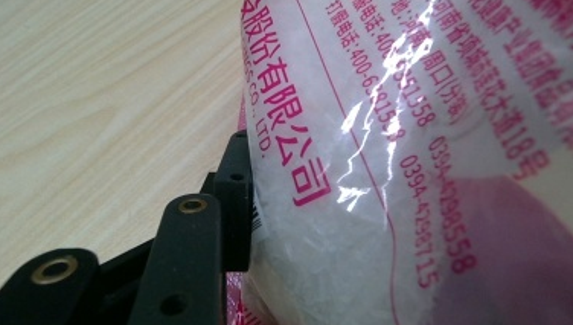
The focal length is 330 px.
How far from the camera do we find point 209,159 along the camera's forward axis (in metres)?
0.132

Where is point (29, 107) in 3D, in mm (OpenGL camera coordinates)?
(-123, 26, -158)

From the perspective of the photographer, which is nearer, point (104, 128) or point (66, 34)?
point (104, 128)

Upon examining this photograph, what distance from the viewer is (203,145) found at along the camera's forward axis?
0.443ft

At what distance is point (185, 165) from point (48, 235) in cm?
5.7

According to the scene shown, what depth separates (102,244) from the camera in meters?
0.120

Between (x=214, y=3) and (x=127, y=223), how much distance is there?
12.3 cm

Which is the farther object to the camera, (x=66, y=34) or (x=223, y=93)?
(x=66, y=34)

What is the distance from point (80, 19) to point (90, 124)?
82mm

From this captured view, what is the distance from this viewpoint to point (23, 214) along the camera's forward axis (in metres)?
0.131

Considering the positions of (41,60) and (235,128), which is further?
(41,60)

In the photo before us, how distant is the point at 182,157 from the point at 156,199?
0.062ft

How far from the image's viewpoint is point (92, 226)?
124mm

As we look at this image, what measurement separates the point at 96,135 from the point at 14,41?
9.8 centimetres

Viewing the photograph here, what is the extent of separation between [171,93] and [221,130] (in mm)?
34

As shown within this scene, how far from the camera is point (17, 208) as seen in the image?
0.434 feet

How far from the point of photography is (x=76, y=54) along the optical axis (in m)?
0.173

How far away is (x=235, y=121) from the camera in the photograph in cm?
13.8

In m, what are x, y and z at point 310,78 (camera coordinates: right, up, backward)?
(0.005, 0.019, -0.073)

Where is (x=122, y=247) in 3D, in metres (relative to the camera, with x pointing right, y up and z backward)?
(-0.058, -0.030, -0.119)

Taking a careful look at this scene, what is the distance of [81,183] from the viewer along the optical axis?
0.439ft

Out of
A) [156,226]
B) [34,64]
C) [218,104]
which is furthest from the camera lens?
[34,64]

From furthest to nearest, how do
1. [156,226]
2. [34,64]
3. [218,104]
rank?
1. [34,64]
2. [218,104]
3. [156,226]
